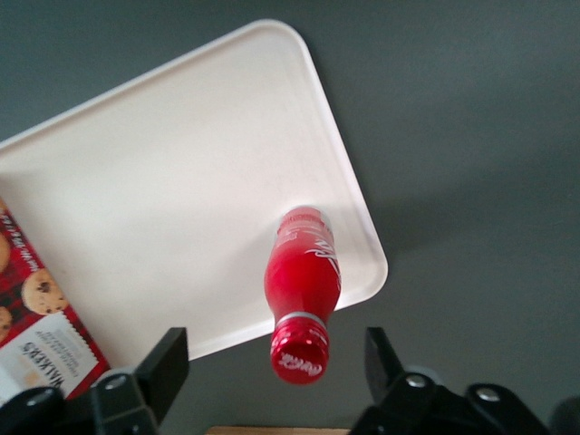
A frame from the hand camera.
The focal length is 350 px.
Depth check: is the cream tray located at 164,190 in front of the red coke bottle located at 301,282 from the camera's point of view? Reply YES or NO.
NO.

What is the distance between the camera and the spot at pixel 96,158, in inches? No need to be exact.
13 inches.

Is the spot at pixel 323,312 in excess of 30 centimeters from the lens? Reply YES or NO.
NO.

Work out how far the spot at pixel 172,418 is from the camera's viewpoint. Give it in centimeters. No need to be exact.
40 centimeters.

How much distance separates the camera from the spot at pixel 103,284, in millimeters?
352 millimeters.

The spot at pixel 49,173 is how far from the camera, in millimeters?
324 millimeters.

